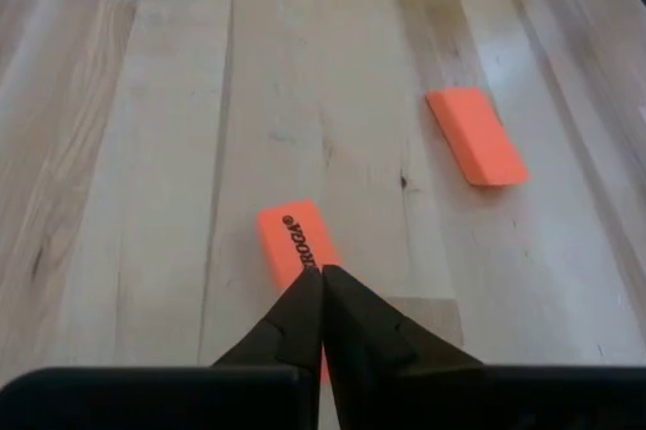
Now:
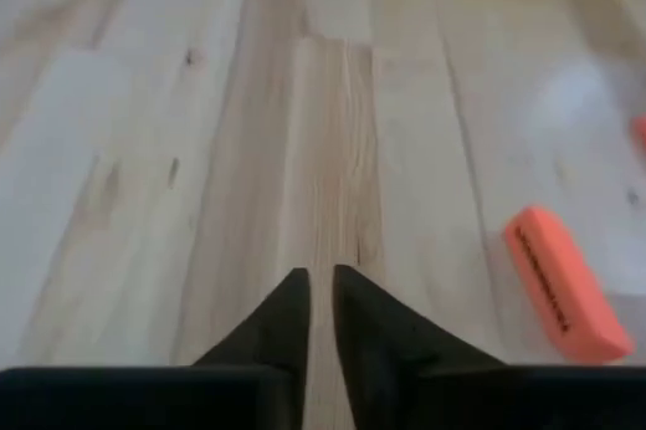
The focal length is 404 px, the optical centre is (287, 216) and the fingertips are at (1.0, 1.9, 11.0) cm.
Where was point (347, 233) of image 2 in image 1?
[30, 233]
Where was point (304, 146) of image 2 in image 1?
[9, 120]
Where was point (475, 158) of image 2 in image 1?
[229, 139]
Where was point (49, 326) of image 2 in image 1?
out of view
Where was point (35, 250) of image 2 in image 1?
out of view
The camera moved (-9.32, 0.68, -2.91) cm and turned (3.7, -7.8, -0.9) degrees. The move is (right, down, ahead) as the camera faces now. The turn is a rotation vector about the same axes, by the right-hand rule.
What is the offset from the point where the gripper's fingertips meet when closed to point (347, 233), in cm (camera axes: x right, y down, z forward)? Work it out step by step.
Match in image 1: (30, 233)
Lens distortion: small
Without the rotation = (30, 233) rotated by (-3.7, 7.8, 0.9) degrees = (100, 254)
Shift in x = 100 - 347 = -247 px
Pixels from centre = 100 - 287 = -187 px
Depth = (focal length * move right - pixels from centre * move ahead) / shift = (404 * (-9.32) - (-187) * (-2.91)) / (-247) = (-3765.28 - 544.17) / (-247) = -4309.45 / (-247) = 17.4 cm
Right of the camera = (x - centre x) * depth / focal length = (347 - 287) * 17.4 / 404 = 2.6 cm
Down from the camera = (y - centre y) * depth / focal length = (233 - 216) * 17.4 / 404 = 0.7 cm
Offset = (right, down, depth) - fingertips = (2.6, 0.7, 17.4) - (1.0, 1.9, 11.0) = (1.6, -1.2, 6.4) cm
Between the fingers? no
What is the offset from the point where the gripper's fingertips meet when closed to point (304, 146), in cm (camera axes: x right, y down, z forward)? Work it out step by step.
Match in image 1: (9, 120)
Lens distortion: small
Without the rotation = (9, 120) rotated by (-3.7, 7.8, 0.9) degrees = (88, 150)
Shift in x = 88 - 304 = -216 px
Pixels from centre = 88 - 287 = -199 px
Depth = (focal length * move right - pixels from centre * move ahead) / shift = (404 * (-9.32) - (-199) * (-2.91)) / (-216) = (-3765.28 - 579.09) / (-216) = -4344.37 / (-216) = 20.1 cm
Right of the camera = (x - centre x) * depth / focal length = (304 - 287) * 20.1 / 404 = 0.8 cm
Down from the camera = (y - centre y) * depth / focal length = (146 - 216) * 20.1 / 404 = -3.5 cm
Offset = (right, down, depth) - fingertips = (0.8, -3.5, 20.1) - (1.0, 1.9, 11.0) = (-0.2, -5.4, 9.1) cm
Between the fingers? no
